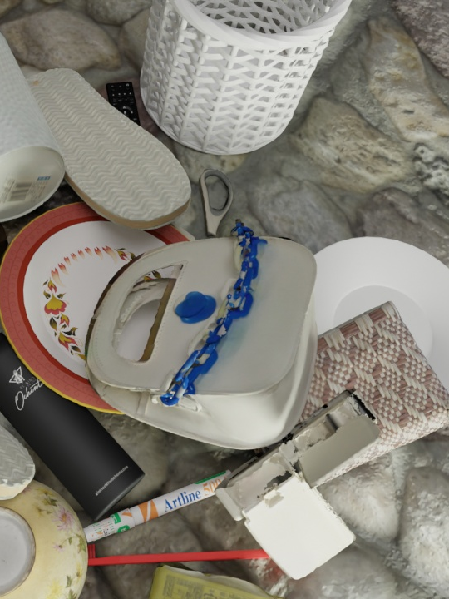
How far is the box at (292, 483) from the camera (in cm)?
59.4
